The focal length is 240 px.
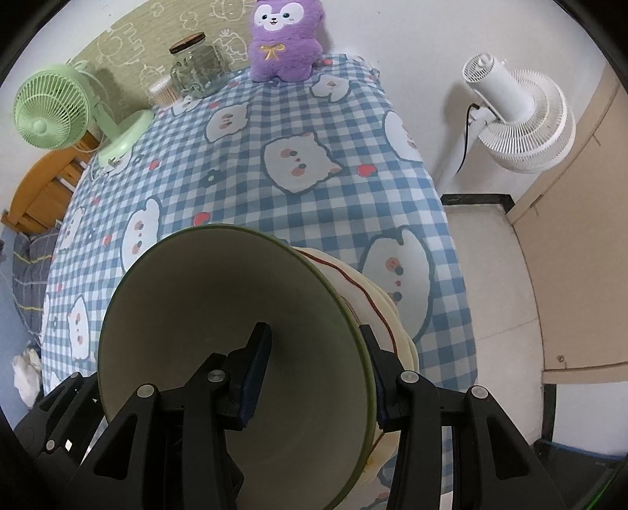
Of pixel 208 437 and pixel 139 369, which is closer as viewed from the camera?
pixel 208 437

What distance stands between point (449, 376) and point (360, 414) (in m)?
0.159

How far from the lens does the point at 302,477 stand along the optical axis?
2.96 inches

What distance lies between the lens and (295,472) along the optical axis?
8.0 centimetres

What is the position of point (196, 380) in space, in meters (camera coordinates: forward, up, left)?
(0.072, -0.039, 0.041)

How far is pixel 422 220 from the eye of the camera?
0.222m

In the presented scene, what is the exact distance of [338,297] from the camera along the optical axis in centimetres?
7.5

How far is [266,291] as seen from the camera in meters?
0.111

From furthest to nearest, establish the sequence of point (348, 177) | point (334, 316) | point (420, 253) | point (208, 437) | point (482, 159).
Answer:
point (482, 159) → point (348, 177) → point (420, 253) → point (334, 316) → point (208, 437)

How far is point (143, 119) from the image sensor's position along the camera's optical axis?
361 mm

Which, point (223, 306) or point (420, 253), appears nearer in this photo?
point (223, 306)

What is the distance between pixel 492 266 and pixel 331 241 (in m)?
1.074

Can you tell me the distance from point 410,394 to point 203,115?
47.3 cm

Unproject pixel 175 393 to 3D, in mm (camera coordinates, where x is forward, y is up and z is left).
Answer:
(68, -44, 49)

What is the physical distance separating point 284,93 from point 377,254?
1.044 feet

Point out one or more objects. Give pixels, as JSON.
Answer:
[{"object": "white floor fan", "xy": [518, 118]}]

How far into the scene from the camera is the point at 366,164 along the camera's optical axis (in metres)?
0.253

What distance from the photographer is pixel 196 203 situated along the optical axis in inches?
10.44
